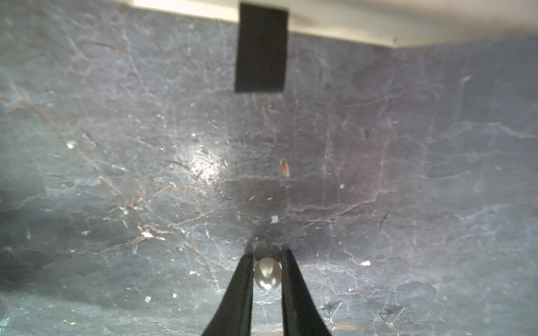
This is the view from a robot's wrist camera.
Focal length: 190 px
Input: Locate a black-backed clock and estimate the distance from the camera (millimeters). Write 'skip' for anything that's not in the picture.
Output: skip
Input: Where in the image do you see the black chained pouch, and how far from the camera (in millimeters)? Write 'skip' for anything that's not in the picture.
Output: skip
